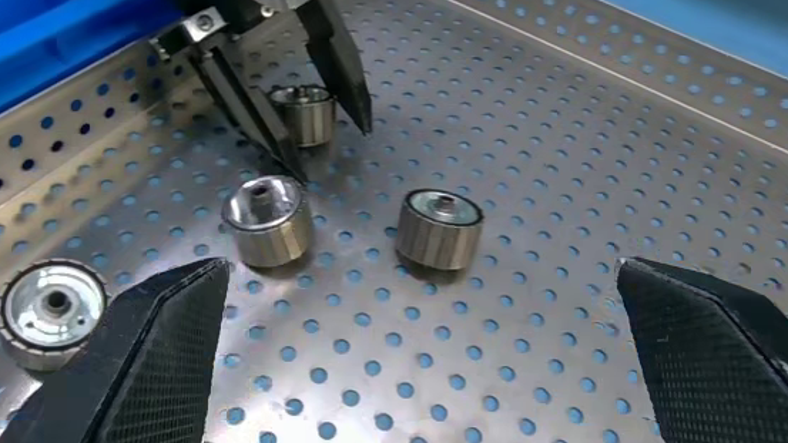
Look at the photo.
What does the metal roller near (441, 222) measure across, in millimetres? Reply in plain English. The width across the metal roller near (441, 222) works out to 35mm.
